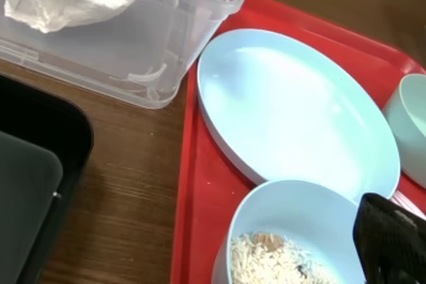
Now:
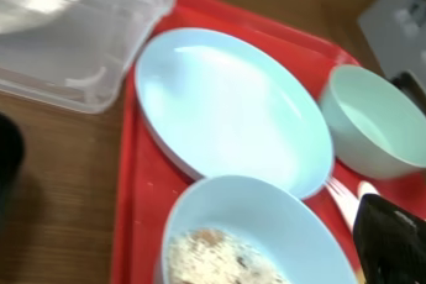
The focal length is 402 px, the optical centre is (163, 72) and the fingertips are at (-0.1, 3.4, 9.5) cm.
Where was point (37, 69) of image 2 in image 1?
[101, 63]
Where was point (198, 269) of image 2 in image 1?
[257, 273]
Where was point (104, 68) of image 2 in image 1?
[165, 64]
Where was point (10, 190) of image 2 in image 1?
[77, 178]
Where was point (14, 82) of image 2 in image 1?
[79, 74]
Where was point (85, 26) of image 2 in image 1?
[148, 22]
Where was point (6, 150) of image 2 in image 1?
[74, 138]
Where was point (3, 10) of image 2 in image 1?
[71, 3]
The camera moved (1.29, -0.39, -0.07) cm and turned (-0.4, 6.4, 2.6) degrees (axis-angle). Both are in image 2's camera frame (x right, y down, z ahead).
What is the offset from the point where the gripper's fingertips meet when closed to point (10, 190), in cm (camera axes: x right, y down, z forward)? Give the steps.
Same point in image 1: (77, 178)
Lens distortion: small
Corrected for the turn = (77, 178) rotated by (0.4, -6.4, -2.6) degrees = (34, 183)
Disparity in x = 34 - 10 = 24 px
Pixels from centre = 34 - 163 = -129 px
Depth = (focal length * move right - pixels from centre * move ahead) / disparity = (402 * 1.29 - (-129) * (-0.07)) / 24 = (518.58 - 9.03) / 24 = 509.55 / 24 = 21.2 cm
Right of the camera = (x - centre x) * depth / focal length = (10 - 163) * 21.2 / 402 = -8.1 cm
Down from the camera = (y - centre y) * depth / focal length = (190 - 72) * 21.2 / 402 = 6.2 cm
From the fingertips = (right, down, depth) - fingertips = (-8.1, 6.2, 21.2) - (-0.1, 3.4, 9.5) = (-8.0, 2.8, 11.7) cm
Would the fingertips close on that exact spot? no
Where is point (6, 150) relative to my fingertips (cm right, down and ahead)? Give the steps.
Same point in image 1: (74, 138)
Lens distortion: small
Corrected for the turn = (74, 138) rotated by (0.4, -6.4, -2.6) degrees = (29, 142)
Disparity in x = 29 - 6 = 23 px
Pixels from centre = 29 - 163 = -134 px
Depth = (focal length * move right - pixels from centre * move ahead) / disparity = (402 * 1.29 - (-134) * (-0.07)) / 23 = (518.58 - 9.38) / 23 = 509.2 / 23 = 22.1 cm
Right of the camera = (x - centre x) * depth / focal length = (6 - 163) * 22.1 / 402 = -8.6 cm
Down from the camera = (y - centre y) * depth / focal length = (150 - 72) * 22.1 / 402 = 4.3 cm
From the fingertips = (right, down, depth) - fingertips = (-8.6, 4.3, 22.1) - (-0.1, 3.4, 9.5) = (-8.5, 0.9, 12.6) cm
Would the fingertips close on that exact spot? no
